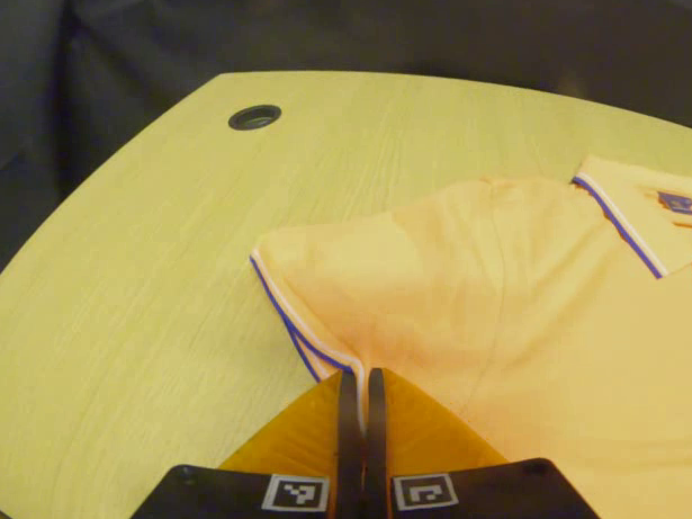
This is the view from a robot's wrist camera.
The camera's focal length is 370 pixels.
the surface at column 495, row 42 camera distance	338 millimetres
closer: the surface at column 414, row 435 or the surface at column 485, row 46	the surface at column 414, row 435
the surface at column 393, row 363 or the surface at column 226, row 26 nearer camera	the surface at column 393, row 363
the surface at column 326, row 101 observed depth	353 millimetres
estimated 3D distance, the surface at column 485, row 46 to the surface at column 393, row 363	426 millimetres
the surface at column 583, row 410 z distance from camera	133 millimetres
